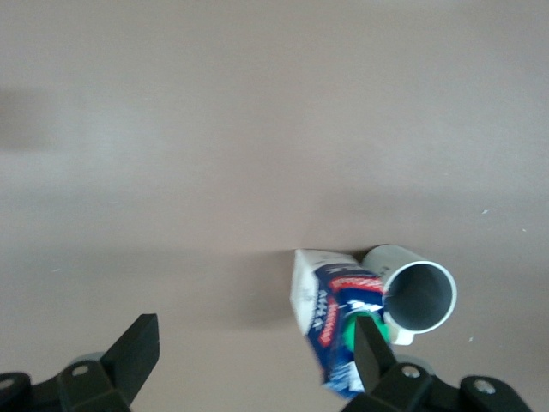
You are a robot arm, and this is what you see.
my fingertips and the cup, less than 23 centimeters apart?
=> No.
